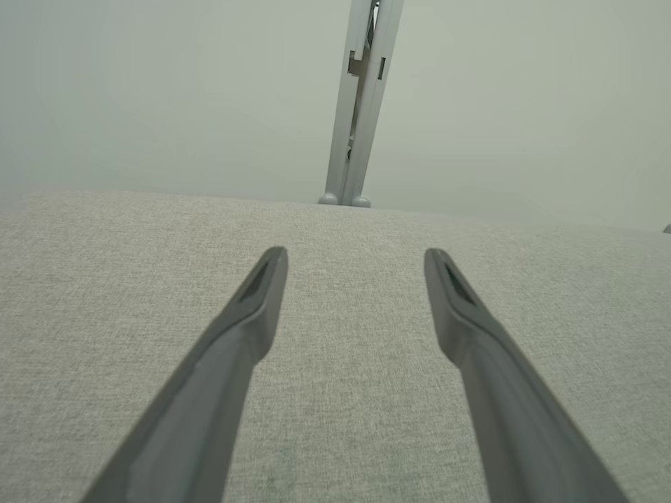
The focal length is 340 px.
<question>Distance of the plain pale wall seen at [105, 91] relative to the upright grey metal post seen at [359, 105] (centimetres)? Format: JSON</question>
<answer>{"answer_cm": 42.4}</answer>
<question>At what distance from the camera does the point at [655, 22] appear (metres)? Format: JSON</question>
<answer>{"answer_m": 0.590}</answer>
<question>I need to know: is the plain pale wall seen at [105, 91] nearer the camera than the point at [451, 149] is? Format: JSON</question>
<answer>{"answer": true}</answer>
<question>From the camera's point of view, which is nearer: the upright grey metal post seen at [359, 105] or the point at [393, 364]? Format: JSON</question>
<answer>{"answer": "point at [393, 364]"}</answer>
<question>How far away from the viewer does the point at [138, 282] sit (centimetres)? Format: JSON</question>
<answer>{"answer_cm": 22.4}</answer>
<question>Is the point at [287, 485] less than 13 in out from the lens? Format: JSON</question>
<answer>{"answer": true}</answer>
